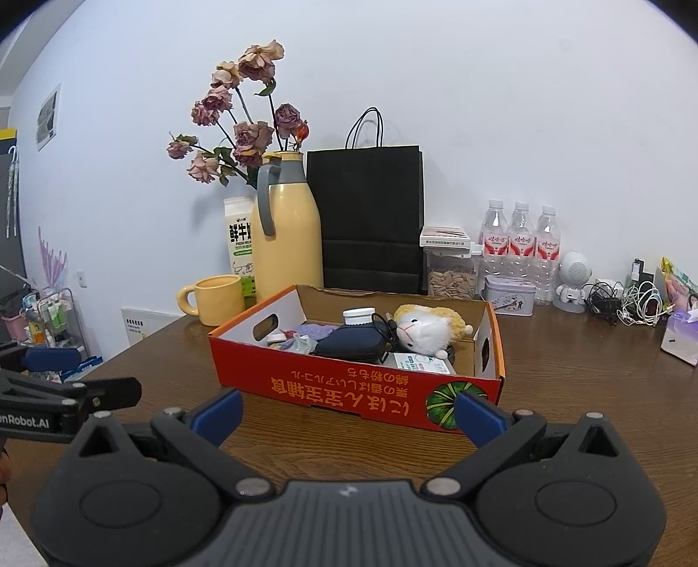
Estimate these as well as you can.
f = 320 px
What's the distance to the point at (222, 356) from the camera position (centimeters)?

I'd say 36.7 centimeters.

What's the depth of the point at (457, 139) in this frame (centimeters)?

About 63.3 centimeters from the camera.

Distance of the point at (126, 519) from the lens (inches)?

The point at (126, 519) sits about 1.5 inches away.

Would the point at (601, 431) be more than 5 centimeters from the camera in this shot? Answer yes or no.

Yes

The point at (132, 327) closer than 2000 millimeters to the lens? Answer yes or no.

Yes

